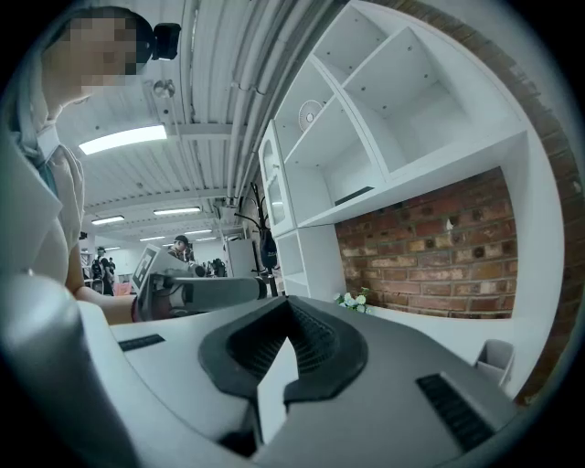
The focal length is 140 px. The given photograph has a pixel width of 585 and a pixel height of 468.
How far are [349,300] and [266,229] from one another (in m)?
0.764

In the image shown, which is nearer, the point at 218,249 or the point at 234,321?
the point at 234,321

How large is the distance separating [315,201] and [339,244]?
0.996 ft

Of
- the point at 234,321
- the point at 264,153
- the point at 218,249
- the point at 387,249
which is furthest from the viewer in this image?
the point at 218,249

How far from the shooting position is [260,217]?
1106 millimetres

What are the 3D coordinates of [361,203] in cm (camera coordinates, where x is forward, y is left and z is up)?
(34.0, -19.0, 7.2)

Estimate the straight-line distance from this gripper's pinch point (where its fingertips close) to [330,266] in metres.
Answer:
0.588

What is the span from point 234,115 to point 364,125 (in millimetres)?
1475

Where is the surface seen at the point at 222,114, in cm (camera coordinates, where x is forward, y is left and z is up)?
(135.0, 86.1, 147.7)

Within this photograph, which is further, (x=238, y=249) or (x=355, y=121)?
(x=238, y=249)

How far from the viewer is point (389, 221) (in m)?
0.506

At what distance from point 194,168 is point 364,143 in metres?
2.963

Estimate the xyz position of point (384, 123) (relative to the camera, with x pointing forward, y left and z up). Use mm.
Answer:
(323, -300, 339)

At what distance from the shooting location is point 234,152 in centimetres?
166.1

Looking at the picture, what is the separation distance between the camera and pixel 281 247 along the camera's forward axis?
84.2 cm

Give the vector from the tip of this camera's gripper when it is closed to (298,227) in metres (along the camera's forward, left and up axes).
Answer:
(0.492, -0.043, 0.067)

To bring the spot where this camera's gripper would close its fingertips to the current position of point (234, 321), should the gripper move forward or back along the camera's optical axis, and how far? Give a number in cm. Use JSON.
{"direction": "back", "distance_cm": 4.2}

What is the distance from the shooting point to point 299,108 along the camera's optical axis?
0.602 meters

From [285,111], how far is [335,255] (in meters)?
0.819

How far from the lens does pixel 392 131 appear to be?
0.349 m

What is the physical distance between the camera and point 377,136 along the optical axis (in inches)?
10.22

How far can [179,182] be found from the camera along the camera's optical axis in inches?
96.34

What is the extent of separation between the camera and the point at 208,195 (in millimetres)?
3119

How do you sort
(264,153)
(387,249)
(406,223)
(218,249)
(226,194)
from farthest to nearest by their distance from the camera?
1. (218,249)
2. (226,194)
3. (264,153)
4. (387,249)
5. (406,223)

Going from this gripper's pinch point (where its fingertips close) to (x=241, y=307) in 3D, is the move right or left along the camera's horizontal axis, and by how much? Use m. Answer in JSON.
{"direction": "left", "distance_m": 0.026}

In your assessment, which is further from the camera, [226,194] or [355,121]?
[226,194]

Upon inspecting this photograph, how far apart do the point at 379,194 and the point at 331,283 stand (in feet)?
1.612
